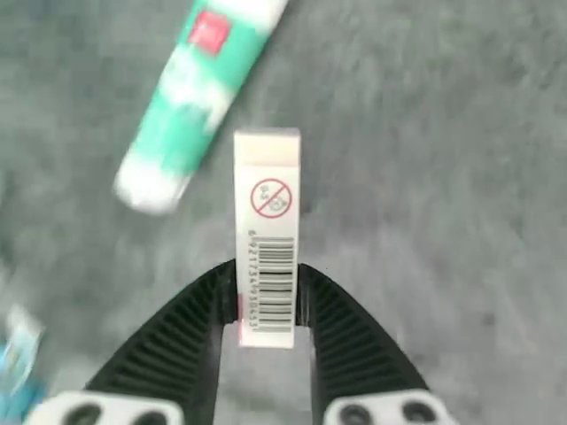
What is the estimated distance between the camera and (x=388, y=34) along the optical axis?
0.122 meters

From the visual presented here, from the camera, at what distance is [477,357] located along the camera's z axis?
0.173 meters

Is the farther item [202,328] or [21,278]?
[21,278]

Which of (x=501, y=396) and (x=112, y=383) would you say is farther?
(x=501, y=396)

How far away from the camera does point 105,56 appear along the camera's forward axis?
0.126 m

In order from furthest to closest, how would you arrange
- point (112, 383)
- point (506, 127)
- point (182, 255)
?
point (182, 255) > point (506, 127) > point (112, 383)

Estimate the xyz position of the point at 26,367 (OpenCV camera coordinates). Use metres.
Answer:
(-0.122, 0.071, 0.183)

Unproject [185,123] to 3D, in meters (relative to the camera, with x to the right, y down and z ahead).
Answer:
(-0.031, -0.026, 0.115)

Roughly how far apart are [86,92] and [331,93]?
80mm

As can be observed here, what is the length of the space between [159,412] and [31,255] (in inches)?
4.69

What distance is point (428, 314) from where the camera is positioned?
165 millimetres

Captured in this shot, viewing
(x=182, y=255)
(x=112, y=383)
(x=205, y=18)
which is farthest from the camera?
(x=182, y=255)

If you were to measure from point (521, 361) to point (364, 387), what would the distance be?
128mm

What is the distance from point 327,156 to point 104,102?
7.6 cm

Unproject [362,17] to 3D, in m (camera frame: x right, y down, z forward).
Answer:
(0.021, -0.058, 0.120)

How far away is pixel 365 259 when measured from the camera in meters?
0.155

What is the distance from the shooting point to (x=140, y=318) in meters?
0.170

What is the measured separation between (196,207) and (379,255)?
0.072 meters

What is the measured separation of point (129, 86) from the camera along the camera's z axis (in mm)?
130

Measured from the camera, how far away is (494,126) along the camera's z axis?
13.2 centimetres

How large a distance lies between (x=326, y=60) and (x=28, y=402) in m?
0.203

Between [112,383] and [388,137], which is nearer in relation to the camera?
[112,383]

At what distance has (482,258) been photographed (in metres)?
0.153
